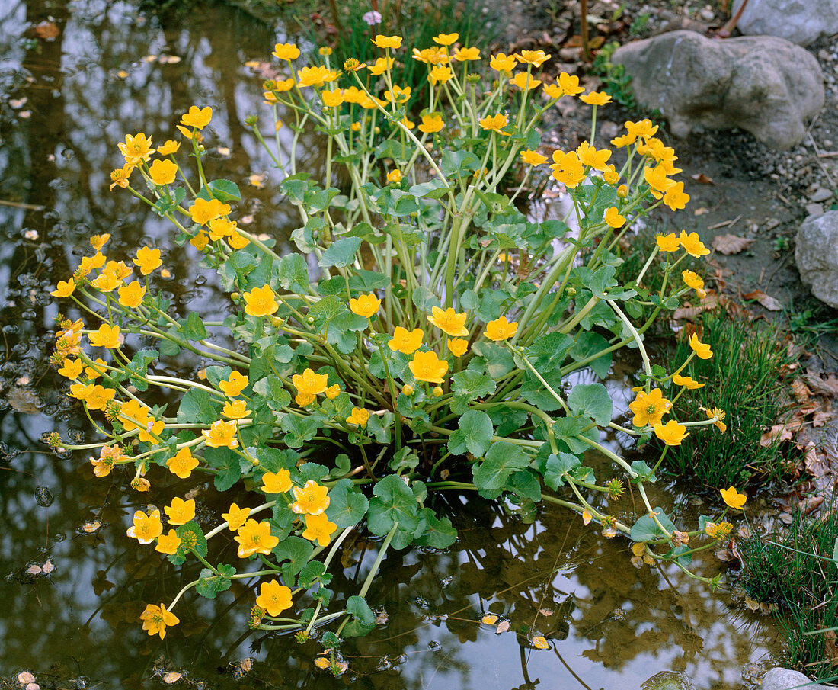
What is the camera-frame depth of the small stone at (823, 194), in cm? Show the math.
Opposite edges: (811, 195), (833, 195)
Real span across the view ~ 11.4 cm
Span in pixels = 833 - 811 = 22 px
Focal length ~ 640 px
Distance = focal length * real span / span in pixels = 640 * 11.4 / 22 = 331.6 cm
